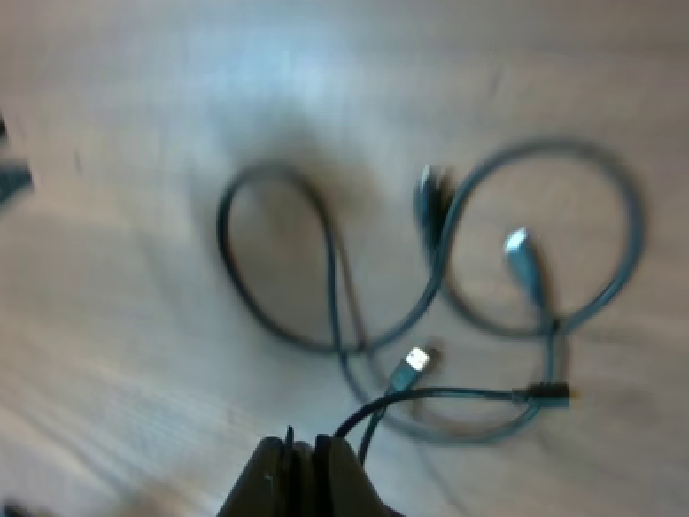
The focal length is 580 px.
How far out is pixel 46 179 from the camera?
1.875ft

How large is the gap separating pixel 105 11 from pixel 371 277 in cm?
35.5

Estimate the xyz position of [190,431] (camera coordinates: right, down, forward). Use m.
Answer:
(-0.137, 0.153, 0.502)

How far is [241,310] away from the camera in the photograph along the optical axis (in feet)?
1.520

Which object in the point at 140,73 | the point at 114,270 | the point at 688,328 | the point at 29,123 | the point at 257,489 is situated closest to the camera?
the point at 257,489

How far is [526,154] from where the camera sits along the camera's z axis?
1.156 feet

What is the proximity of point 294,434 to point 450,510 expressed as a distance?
129 millimetres

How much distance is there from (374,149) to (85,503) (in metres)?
0.478

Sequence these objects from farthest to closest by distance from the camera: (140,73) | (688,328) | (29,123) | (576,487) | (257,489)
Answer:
(29,123)
(140,73)
(576,487)
(688,328)
(257,489)

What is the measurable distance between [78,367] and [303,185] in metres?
0.325

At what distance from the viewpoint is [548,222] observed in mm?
350

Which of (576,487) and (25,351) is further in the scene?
(25,351)

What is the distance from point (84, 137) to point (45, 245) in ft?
0.419

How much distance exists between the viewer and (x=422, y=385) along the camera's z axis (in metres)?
0.396

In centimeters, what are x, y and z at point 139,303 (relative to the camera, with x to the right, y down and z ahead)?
(-19.0, 4.2, 51.9)

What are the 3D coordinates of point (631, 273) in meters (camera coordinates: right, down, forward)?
(0.160, 0.008, 0.332)

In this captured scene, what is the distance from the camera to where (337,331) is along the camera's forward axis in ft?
1.390

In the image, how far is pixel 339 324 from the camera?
422 millimetres

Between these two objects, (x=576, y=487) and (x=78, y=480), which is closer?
(x=576, y=487)

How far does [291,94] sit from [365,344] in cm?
19.2

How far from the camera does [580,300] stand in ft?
1.132

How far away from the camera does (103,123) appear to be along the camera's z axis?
0.525 meters
